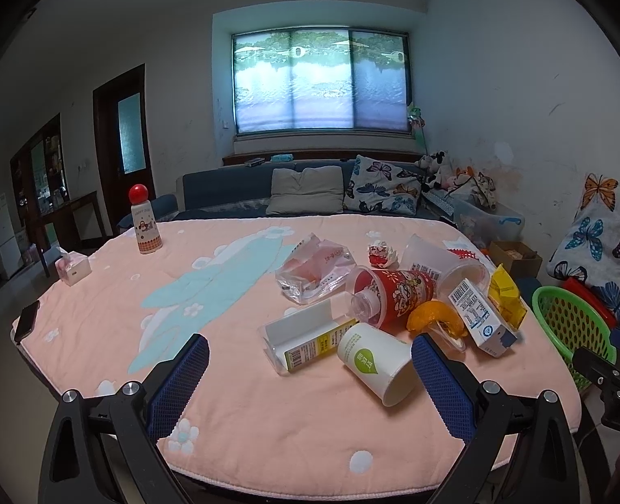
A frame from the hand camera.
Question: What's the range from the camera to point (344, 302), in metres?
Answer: Roughly 0.385 metres.

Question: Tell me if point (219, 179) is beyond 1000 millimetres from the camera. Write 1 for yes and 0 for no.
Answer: 1

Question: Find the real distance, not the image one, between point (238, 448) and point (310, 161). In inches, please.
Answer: Somewhere around 85.2 inches.

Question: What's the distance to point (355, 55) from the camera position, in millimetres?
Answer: About 2194 millimetres.

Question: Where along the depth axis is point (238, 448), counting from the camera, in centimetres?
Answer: Approximately 17.8 centimetres.

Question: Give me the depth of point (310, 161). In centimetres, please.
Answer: The camera is 210.4 centimetres from point (310, 161).

